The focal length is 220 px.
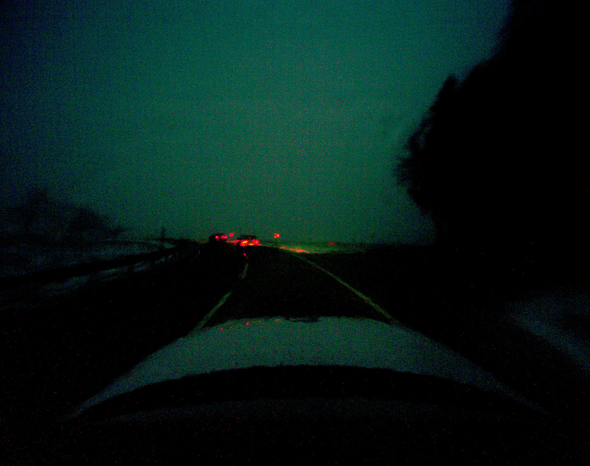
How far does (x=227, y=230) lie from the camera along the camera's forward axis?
3884cm

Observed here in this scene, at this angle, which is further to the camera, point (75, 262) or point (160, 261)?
point (75, 262)

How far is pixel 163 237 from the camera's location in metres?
11.5

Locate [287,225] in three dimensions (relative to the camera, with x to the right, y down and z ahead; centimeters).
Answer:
(-135, -70, 2522)

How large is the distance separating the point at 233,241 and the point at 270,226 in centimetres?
1656

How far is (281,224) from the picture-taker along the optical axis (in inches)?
994

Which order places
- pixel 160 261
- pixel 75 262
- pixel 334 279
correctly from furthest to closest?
pixel 75 262 > pixel 160 261 > pixel 334 279

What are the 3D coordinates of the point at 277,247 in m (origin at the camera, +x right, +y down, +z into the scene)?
(-2.21, 1.63, 22.44)

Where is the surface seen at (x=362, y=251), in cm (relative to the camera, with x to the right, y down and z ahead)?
(637, 193, 2221)

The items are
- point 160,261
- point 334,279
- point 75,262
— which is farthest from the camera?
point 75,262

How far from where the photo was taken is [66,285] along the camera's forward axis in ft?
29.4

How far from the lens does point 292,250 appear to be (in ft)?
64.9

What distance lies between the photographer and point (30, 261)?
13987 millimetres

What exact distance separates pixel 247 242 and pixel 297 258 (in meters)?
9.04

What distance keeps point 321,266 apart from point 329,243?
1197 centimetres

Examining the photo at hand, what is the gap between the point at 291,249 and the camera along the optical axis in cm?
2021

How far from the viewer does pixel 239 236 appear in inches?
1378

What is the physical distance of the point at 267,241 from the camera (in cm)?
2507

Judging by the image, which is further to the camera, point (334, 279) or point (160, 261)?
point (160, 261)

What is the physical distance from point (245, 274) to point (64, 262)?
14.0m

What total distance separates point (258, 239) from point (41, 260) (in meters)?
14.9

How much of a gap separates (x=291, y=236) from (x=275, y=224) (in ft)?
7.77
